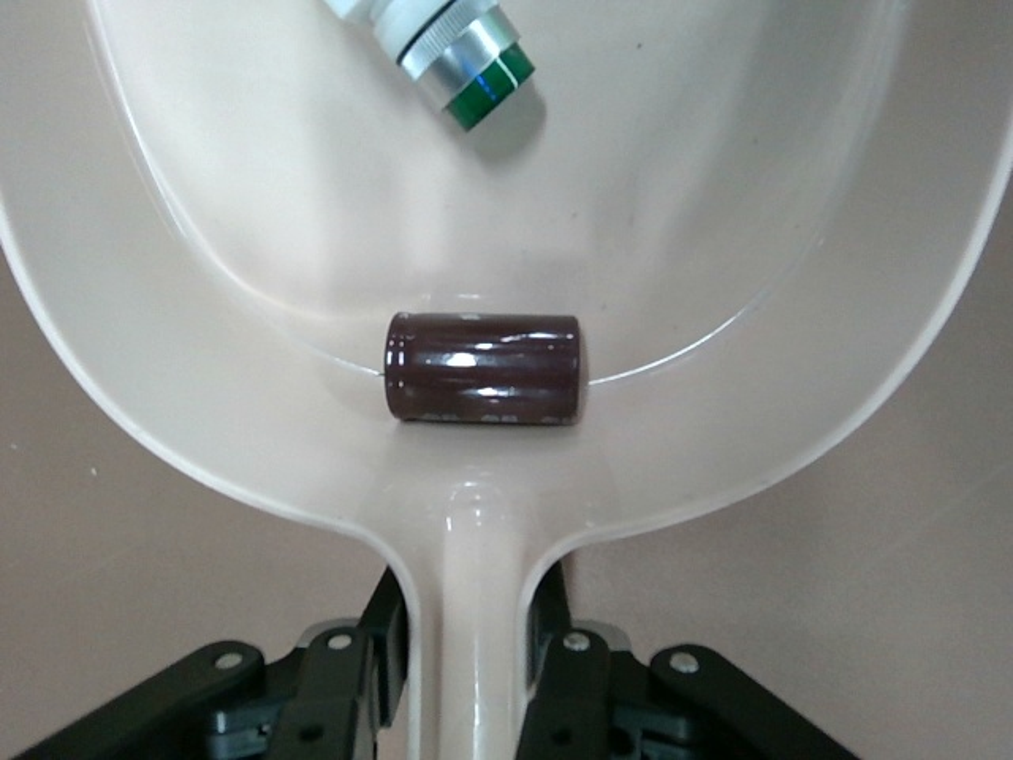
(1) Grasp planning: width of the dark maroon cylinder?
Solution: 2.8 centimetres
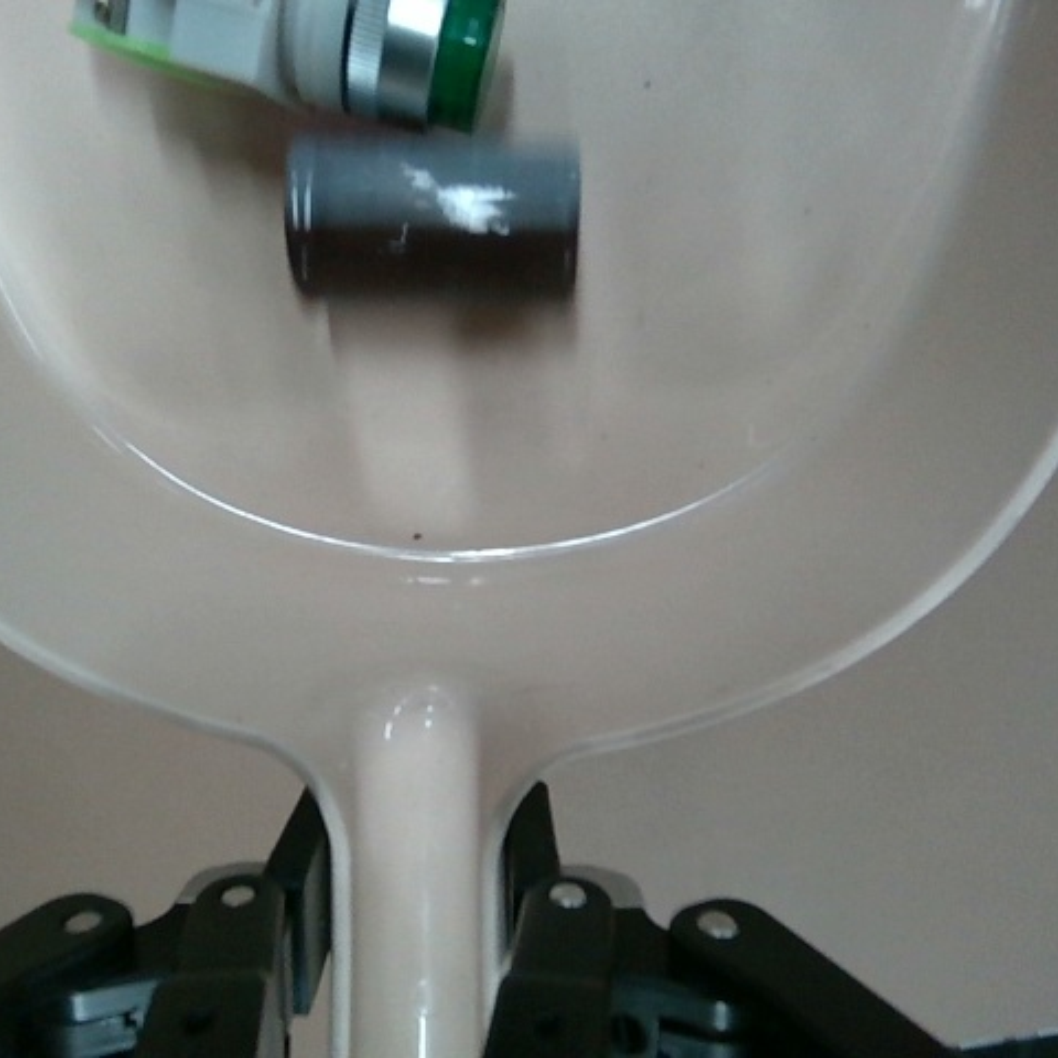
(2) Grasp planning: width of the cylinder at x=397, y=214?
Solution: 2.8 centimetres
